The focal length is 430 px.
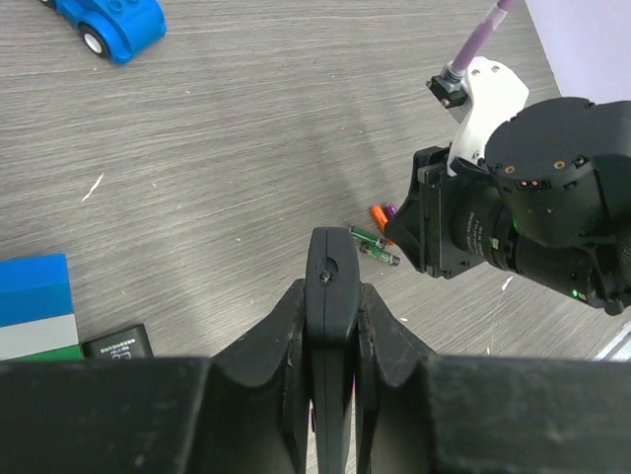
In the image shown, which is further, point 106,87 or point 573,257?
point 106,87

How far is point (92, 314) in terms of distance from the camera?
303mm

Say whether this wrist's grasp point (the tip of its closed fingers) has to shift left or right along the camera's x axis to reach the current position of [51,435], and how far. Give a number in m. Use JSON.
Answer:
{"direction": "left", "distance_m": 0.024}

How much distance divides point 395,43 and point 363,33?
4.6cm

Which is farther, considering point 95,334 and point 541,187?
point 95,334

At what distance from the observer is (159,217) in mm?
337

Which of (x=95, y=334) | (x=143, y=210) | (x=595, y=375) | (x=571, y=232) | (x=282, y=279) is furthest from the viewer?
(x=282, y=279)

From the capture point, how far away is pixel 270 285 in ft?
1.206

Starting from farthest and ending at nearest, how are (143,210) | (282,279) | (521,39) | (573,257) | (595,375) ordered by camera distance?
1. (521,39)
2. (282,279)
3. (143,210)
4. (573,257)
5. (595,375)

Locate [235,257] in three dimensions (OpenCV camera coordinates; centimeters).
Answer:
(-6.6, 1.7, 35.8)

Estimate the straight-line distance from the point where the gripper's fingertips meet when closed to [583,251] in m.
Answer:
0.157

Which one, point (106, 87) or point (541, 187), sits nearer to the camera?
point (541, 187)

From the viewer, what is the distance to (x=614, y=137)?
17.4cm

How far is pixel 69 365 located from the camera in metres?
0.035

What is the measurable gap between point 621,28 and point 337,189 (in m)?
0.511

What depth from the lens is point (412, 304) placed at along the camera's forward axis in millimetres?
434

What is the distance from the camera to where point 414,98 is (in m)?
0.494

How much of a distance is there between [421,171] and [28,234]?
0.271 meters

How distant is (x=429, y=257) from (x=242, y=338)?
25.5 centimetres

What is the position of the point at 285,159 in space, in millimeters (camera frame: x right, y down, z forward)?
(-27, -72, 398)

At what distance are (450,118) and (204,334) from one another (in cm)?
38.2

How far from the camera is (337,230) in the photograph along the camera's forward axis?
0.116 meters

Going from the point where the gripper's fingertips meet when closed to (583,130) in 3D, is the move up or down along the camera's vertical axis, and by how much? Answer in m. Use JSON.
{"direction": "up", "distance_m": 0.067}

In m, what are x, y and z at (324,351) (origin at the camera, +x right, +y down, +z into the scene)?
(0.002, 0.027, 0.100)

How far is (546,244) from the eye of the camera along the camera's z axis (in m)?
0.217

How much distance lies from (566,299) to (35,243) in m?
0.595

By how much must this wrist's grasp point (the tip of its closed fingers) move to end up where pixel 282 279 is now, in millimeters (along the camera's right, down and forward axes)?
(-33, 19, 225)
